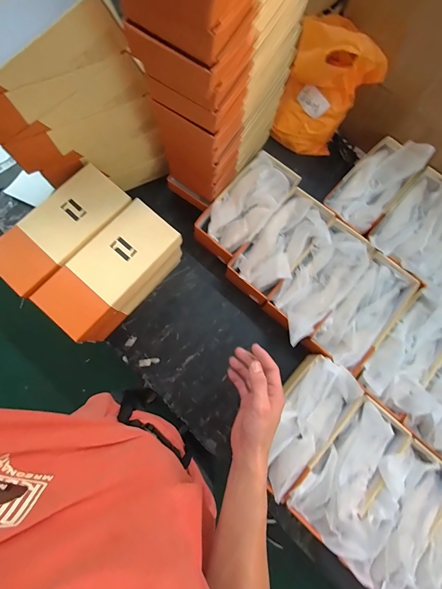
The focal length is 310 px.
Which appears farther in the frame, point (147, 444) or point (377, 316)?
point (377, 316)

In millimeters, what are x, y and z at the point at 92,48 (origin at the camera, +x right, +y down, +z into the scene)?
(-192, -370, 437)

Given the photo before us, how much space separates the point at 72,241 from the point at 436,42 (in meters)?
0.838

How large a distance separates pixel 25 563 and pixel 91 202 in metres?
0.557

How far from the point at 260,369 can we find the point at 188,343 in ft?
1.141

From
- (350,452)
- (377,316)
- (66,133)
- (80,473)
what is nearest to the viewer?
(80,473)

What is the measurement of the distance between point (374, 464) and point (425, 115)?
796mm

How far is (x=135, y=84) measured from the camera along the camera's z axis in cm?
53.0

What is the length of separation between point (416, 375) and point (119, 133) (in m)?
0.822

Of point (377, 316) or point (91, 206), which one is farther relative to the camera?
point (377, 316)

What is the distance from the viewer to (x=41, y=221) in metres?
0.591

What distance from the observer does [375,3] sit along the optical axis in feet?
2.034

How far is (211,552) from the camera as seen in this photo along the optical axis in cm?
40.4

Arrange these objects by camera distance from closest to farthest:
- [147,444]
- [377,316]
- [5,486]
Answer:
1. [5,486]
2. [147,444]
3. [377,316]

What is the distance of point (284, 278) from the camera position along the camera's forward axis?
68.0 centimetres

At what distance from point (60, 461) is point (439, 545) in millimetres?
730

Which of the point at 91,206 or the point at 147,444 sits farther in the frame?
the point at 91,206

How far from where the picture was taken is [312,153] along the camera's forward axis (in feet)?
2.904

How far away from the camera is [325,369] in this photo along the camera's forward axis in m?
0.631

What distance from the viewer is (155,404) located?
54.49 inches

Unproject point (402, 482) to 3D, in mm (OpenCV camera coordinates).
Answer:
(358, 369, 634)

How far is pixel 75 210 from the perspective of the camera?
1.972 ft

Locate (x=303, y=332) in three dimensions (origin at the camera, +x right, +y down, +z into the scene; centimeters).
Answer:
(17.8, 8.0, 67.6)
